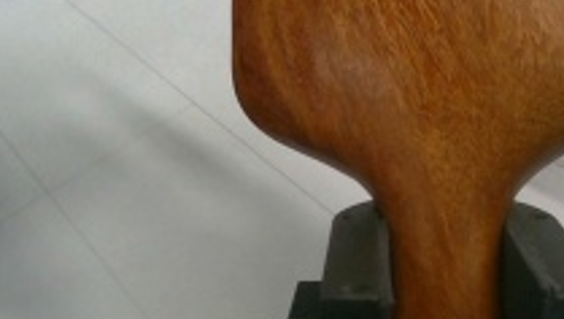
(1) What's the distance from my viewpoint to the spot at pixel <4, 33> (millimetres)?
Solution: 465 millimetres.
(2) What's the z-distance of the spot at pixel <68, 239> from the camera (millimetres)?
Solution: 307 millimetres.
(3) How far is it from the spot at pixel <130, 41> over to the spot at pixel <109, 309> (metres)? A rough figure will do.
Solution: 0.21 metres.
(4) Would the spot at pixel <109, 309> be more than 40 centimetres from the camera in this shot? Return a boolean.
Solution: False
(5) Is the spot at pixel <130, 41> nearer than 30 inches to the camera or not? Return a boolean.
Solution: True
